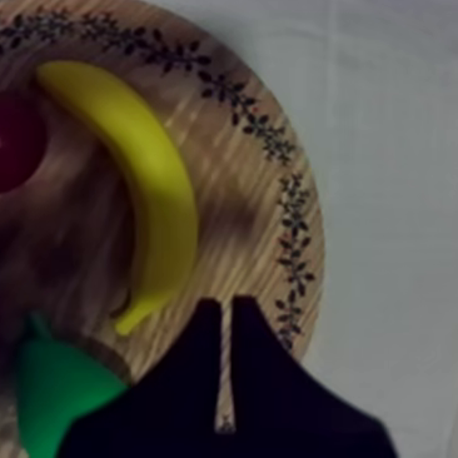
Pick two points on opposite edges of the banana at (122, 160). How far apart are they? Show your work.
Physical span ≈ 12.8 cm
Edge pixels: (92, 65), (167, 301)
Apparent span = √((167 − 92)² + (301 − 65)²) = 248 px
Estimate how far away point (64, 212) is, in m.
0.25
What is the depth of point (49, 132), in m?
0.24
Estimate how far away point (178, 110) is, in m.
0.27
